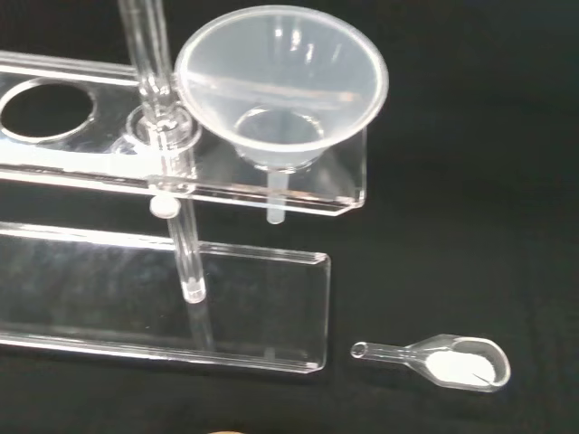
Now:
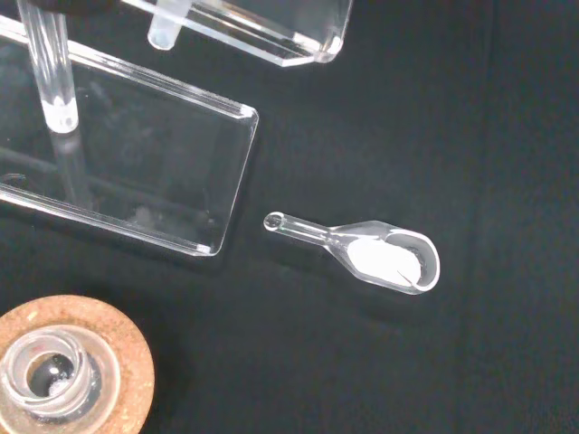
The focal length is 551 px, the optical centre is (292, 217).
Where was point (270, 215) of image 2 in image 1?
[356, 345]
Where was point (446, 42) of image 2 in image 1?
[467, 183]
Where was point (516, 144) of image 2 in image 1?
[550, 249]
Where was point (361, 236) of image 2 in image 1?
[433, 349]
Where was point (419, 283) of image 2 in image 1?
[495, 381]
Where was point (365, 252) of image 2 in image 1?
[442, 363]
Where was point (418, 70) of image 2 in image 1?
[449, 209]
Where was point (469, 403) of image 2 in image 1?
out of view
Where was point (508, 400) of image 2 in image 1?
out of view
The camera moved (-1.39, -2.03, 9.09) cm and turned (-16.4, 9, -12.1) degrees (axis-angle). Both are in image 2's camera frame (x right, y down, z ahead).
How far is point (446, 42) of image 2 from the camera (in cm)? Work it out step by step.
In image 1: (467, 183)
Lens distortion: small
Corrected for the turn = (467, 183) rotated by (16.4, -9, 12.1) degrees = (402, 53)
Parallax in x = 402 - 446 = -44 px
Pixels from centre = 402 - 292 = 110 px
Depth = (focal length · move right - pixels from centre · move ahead) / parallax = (551 · (-1.39) - 110 · 9.09) / (-44) = (-765.89 - 999.9) / (-44) = -1765.79 / (-44) = 40.1 cm
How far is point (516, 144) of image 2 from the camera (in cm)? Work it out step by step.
In image 1: (550, 249)
Lens distortion: small
Corrected for the turn = (550, 249) rotated by (16.4, -9, 12.1) degrees = (458, 136)
Parallax in x = 458 - 516 = -58 px
Pixels from centre = 458 - 292 = 166 px
Depth = (focal length · move right - pixels from centre · move ahead) / parallax = (551 · (-1.39) - 166 · 9.09) / (-58) = (-765.89 - 1508.94) / (-58) = -2274.83 / (-58) = 39.2 cm
